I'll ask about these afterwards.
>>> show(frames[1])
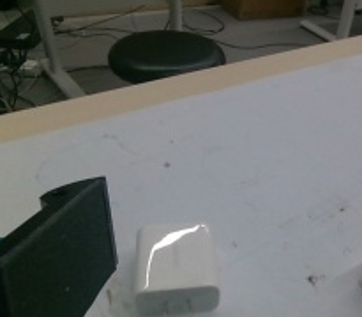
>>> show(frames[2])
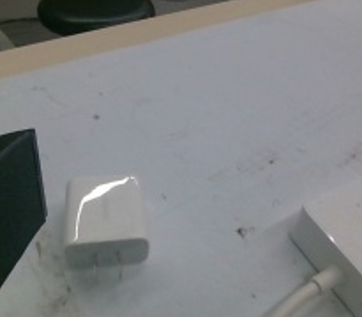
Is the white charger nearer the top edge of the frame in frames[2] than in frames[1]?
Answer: yes
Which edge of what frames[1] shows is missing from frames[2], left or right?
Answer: left
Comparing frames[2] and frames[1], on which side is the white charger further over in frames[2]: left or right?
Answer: left
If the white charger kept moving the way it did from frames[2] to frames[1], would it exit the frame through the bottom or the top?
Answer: the bottom
